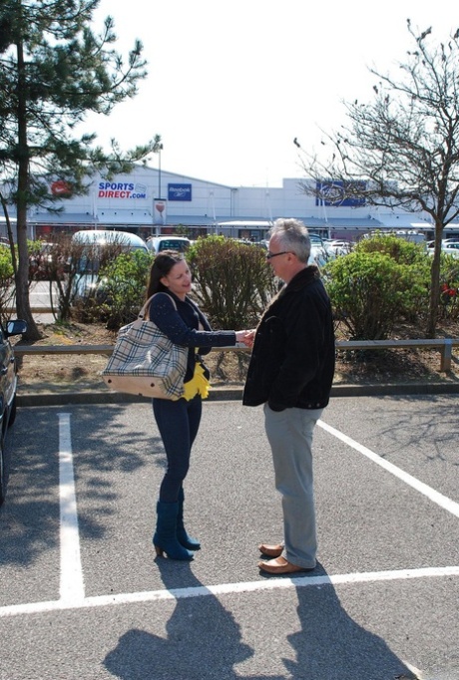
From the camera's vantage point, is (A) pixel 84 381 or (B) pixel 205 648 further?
(A) pixel 84 381

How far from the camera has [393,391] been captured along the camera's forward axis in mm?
9484

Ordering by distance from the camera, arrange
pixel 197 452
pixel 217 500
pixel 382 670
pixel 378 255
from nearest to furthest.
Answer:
1. pixel 382 670
2. pixel 217 500
3. pixel 197 452
4. pixel 378 255

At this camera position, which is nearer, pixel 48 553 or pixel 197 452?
pixel 48 553

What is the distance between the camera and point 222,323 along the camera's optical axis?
1182 cm

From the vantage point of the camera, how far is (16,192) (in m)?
10.2

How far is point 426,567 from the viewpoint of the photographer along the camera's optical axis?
4348 mm

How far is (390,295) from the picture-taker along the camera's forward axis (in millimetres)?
10656

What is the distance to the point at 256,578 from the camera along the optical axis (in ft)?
13.8

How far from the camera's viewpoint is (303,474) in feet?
13.5

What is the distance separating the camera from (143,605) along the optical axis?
3838 millimetres

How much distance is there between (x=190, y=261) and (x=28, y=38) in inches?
159

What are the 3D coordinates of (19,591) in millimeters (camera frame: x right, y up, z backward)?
(-1137, -1364, -3982)

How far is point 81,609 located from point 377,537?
2.00 m

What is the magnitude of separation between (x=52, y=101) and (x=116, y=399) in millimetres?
4425

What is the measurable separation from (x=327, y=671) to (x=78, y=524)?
88.3 inches

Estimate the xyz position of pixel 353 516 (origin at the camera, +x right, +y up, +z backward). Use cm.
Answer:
(87, -124, -517)

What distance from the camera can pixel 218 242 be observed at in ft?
39.0

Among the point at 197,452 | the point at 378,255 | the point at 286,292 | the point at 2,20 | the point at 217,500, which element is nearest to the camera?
the point at 286,292

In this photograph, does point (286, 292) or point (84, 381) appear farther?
point (84, 381)

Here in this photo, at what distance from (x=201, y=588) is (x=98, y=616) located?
606mm

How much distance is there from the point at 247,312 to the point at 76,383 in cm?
350

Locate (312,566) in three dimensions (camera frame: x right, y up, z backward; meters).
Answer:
(0.48, -1.31, -4.25)
